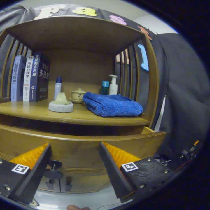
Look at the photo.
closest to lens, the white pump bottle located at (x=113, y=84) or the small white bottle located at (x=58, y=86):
small white bottle
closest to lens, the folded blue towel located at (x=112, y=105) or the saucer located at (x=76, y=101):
folded blue towel
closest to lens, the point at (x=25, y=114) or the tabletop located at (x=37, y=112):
point at (x=25, y=114)
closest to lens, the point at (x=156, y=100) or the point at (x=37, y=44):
point at (x=156, y=100)
